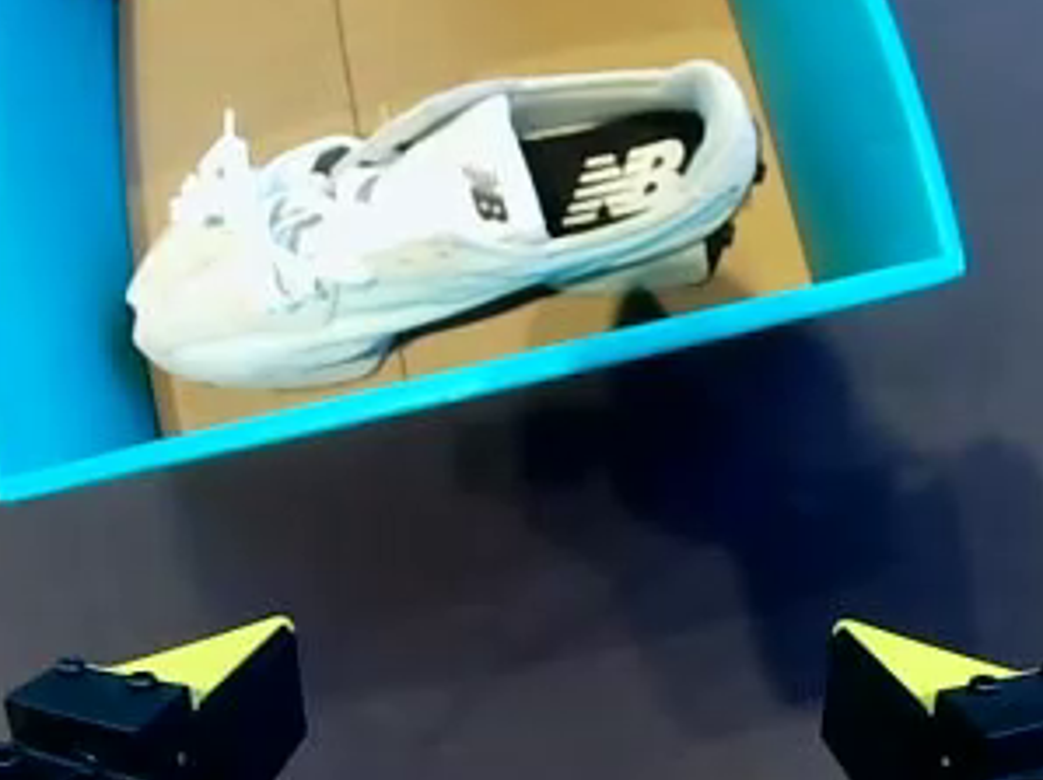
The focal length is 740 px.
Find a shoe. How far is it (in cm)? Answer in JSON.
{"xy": [512, 190], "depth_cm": 25.1}
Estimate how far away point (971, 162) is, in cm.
36.3
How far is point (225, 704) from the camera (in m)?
0.085
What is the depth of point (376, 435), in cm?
36.2
